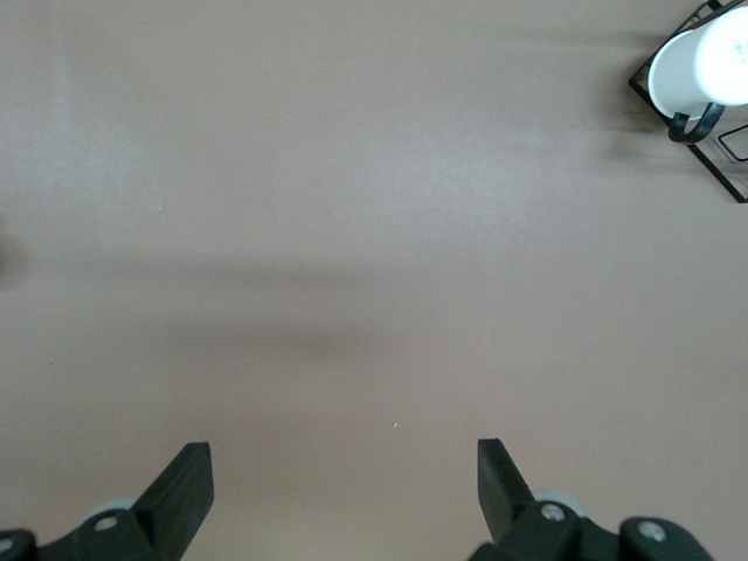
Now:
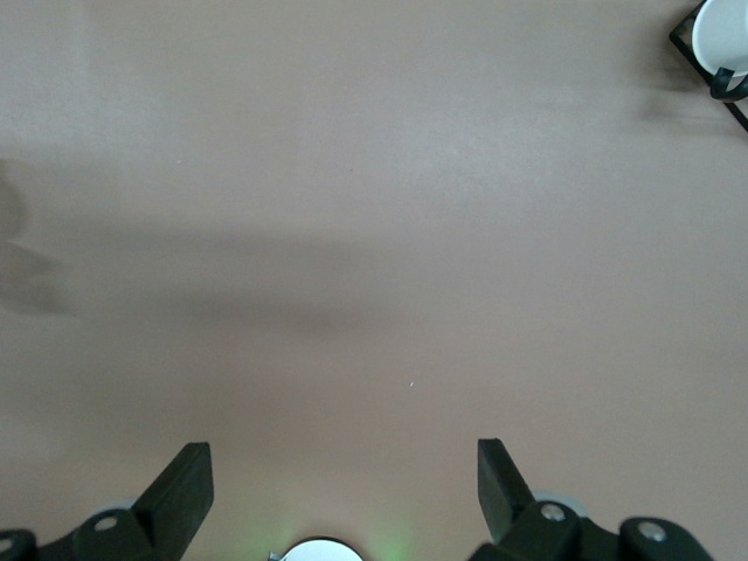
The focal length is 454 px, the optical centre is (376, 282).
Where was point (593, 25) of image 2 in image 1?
[556, 72]
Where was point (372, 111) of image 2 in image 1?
[348, 156]
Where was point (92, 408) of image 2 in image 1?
[69, 459]
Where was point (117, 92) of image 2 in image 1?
[98, 143]
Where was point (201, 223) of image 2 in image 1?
[181, 268]
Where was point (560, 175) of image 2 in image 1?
[533, 214]
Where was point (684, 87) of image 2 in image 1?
[646, 128]
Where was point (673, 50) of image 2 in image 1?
[633, 95]
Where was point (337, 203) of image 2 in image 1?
[316, 246]
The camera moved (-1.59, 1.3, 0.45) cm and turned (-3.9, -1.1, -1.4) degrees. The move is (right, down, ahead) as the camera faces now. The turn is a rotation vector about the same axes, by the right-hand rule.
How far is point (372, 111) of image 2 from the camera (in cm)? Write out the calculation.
Same point in image 1: (348, 156)
Lens distortion: small
Corrected for the turn = (348, 156) rotated by (3.9, 1.1, 1.4) degrees = (360, 122)
Disparity in x = 360 - 372 = -12 px
Pixels from centre = 360 - 376 = -16 px
Depth = (focal length * move right - pixels from centre * move ahead) / disparity = (454 * (-1.59) - (-16) * 0.45) / (-12) = (-721.86 - (-7.2)) / (-12) = -714.66 / (-12) = 59.6 cm
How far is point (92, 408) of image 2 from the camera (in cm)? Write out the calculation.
Same point in image 1: (69, 459)
Lens distortion: small
Corrected for the turn = (69, 459) rotated by (3.9, 1.1, 1.4) degrees = (85, 415)
Disparity in x = 85 - 92 = -7 px, too small to triangulate
Estimated depth: about 70.3 cm
